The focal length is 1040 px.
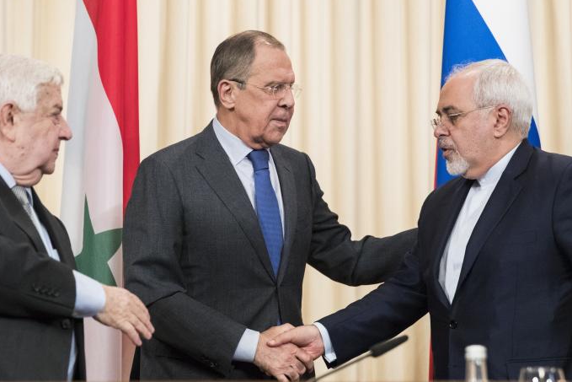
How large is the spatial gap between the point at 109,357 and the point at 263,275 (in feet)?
3.20

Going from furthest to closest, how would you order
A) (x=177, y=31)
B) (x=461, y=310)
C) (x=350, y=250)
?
(x=177, y=31) > (x=350, y=250) > (x=461, y=310)

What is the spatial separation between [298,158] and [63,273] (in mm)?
1353

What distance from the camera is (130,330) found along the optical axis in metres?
2.78

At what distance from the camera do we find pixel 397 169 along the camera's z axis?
16.5 ft

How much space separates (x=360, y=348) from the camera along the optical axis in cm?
370

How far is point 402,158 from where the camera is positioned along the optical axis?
5.02m

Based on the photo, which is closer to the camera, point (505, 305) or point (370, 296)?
point (505, 305)

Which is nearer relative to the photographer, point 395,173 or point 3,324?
point 3,324

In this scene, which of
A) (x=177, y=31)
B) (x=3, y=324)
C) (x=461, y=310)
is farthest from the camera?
(x=177, y=31)

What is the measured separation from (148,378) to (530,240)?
1.31m

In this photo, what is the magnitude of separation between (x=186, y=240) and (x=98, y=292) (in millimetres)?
742

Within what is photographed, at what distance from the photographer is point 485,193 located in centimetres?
341

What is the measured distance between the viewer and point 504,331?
10.3 feet

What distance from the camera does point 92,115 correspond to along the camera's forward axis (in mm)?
4192

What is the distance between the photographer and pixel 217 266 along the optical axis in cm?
345

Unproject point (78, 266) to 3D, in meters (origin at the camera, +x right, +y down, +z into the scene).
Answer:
(-0.81, 0.29, 4.08)

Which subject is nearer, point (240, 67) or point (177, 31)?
point (240, 67)

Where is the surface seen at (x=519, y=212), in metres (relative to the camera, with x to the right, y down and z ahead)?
(0.71, 0.06, 3.21)

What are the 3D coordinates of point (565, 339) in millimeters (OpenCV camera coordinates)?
(821, 435, 3109)

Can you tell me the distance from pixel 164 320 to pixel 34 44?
6.58ft

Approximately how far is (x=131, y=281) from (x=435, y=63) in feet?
7.40

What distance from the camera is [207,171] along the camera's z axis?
3547 millimetres
